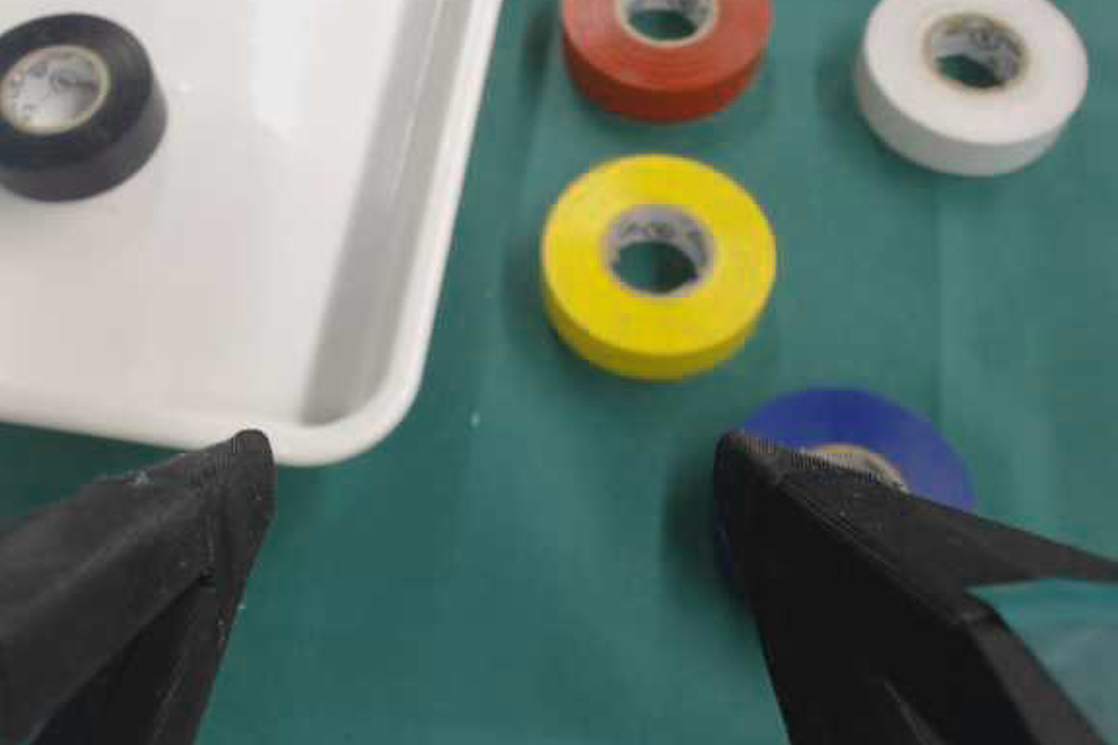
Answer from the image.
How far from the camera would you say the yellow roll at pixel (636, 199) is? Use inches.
15.8

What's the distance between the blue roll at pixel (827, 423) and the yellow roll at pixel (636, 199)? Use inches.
3.7

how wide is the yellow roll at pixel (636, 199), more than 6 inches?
No

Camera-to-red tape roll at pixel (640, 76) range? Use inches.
16.6

